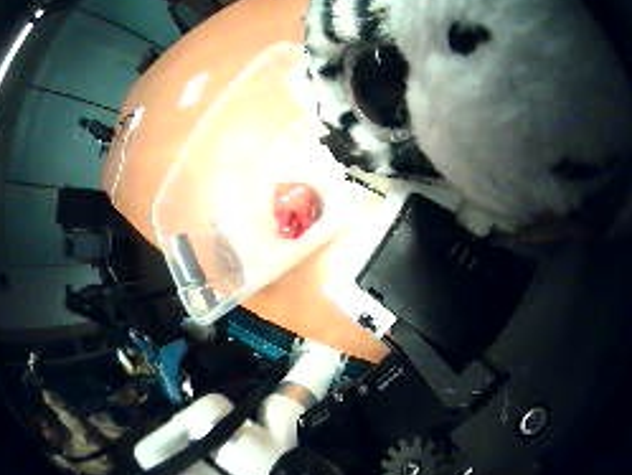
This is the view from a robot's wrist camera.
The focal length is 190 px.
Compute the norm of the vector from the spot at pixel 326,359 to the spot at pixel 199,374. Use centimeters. Best guess: 46.1 cm.
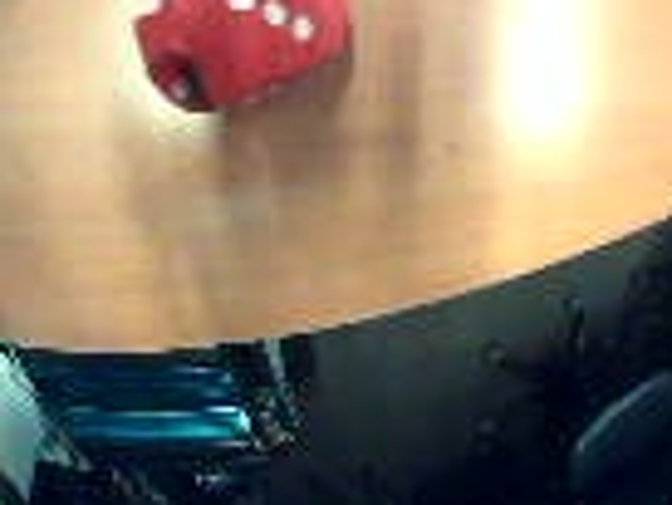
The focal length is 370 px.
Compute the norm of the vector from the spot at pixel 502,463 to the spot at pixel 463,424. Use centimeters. Best guess: 48.5 cm.
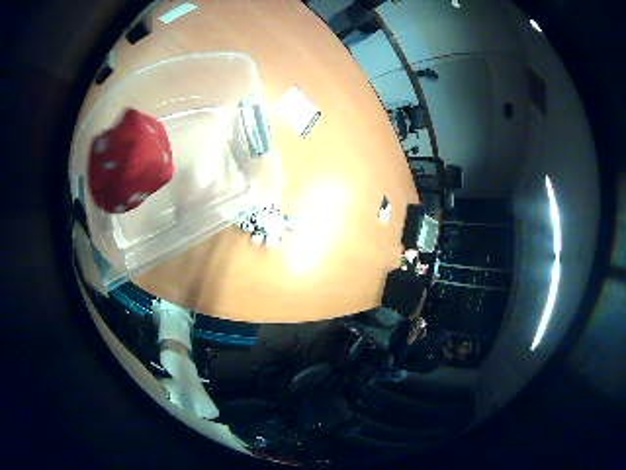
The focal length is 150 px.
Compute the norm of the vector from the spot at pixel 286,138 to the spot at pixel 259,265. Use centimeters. Best guess: 40.8 cm.
